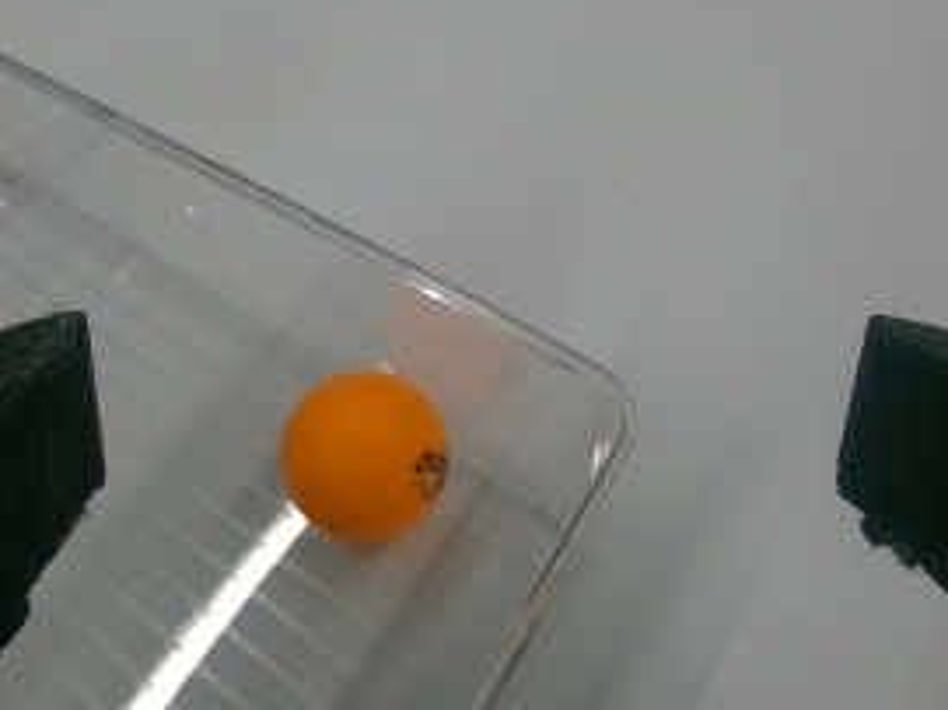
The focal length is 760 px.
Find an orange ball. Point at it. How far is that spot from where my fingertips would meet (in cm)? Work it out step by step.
Where the fingertips would meet: at (471, 334), depth ≈ 11.2 cm
Orange ball: at (362, 449), depth ≈ 16.4 cm
Forward = object depth - fingertip depth = 16.4 - 11.2 = 5.2 cm
Right of the fingertips ≈ -1.9 cm
Down from the fingertips ≈ 2.8 cm
Total distance = √(forward² + right² + down²) = √(5.2² + (-1.9)² + 2.8²) = 6.2 cm
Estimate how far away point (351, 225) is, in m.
0.25
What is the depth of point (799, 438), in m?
0.20
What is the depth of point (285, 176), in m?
0.27
